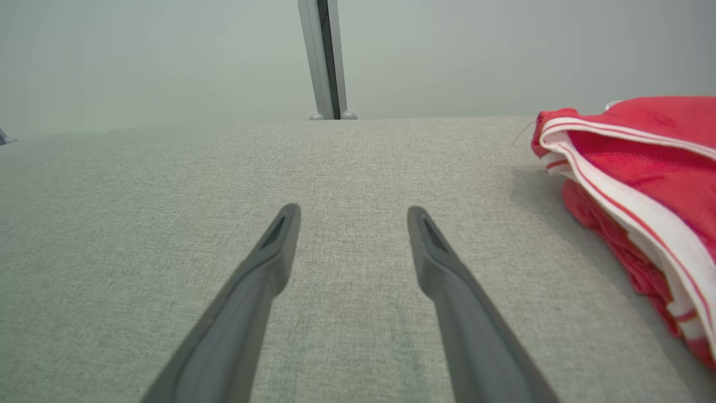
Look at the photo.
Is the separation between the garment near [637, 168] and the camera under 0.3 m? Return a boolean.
True

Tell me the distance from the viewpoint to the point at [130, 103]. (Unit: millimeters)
666 mm.

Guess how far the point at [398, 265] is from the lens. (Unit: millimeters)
164 mm.

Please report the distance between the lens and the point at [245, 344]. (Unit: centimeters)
6 cm.

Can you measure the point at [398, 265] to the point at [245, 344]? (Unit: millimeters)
113 mm.

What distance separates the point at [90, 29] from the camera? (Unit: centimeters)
56 cm.

